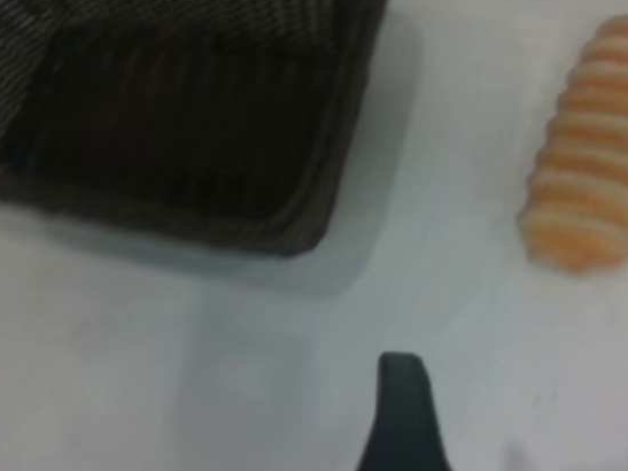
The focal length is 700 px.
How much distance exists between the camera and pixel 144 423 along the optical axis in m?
0.42

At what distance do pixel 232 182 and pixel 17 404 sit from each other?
200mm

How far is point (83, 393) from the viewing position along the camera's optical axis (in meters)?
0.44

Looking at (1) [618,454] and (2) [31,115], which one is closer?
(1) [618,454]

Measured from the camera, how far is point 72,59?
1.677 feet

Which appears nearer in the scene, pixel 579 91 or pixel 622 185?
pixel 622 185

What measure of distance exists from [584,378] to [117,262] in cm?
29.5

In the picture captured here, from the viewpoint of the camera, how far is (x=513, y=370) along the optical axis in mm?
377

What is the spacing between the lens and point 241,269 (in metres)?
0.44

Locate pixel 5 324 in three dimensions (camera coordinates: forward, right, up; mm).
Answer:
(477, -211, -61)

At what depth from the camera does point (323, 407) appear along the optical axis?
39.7 cm

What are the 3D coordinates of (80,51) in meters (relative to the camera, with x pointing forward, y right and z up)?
(0.512, -0.172, 0.136)

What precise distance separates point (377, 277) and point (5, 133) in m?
0.28

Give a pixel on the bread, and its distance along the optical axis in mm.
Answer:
(596, 157), 363 mm

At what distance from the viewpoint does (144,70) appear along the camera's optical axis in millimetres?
502

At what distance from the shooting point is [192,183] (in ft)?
1.51

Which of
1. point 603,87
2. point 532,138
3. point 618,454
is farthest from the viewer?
point 532,138

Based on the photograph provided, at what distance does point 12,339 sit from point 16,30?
20.9cm

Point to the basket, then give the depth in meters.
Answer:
(164,118), 0.481 meters
